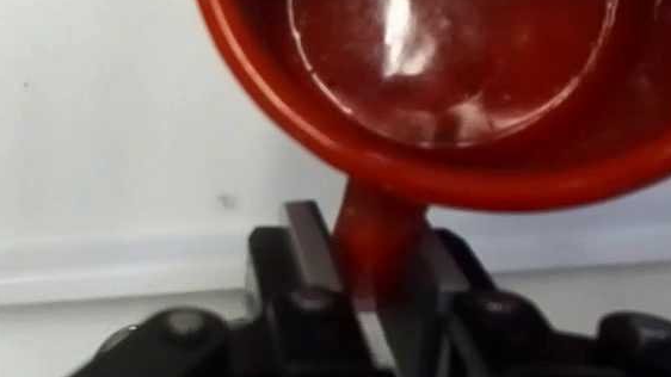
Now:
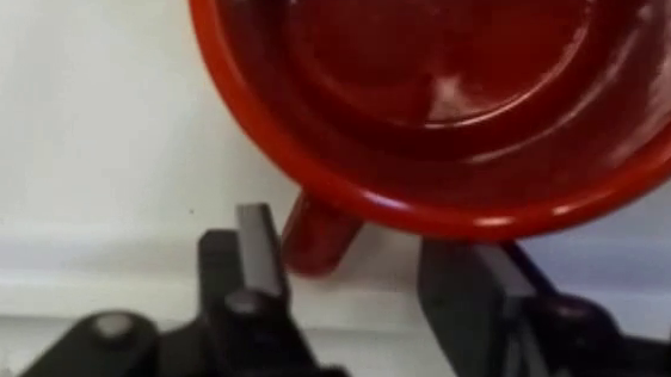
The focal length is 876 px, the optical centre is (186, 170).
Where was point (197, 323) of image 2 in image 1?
on the gripper
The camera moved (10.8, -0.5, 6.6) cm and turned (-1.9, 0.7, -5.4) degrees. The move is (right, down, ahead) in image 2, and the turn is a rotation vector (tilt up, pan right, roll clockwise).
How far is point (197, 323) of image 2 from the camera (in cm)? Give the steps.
Same point in image 1: it moves with the camera, so can't triangulate
Depth by eye ~ 13.1 cm
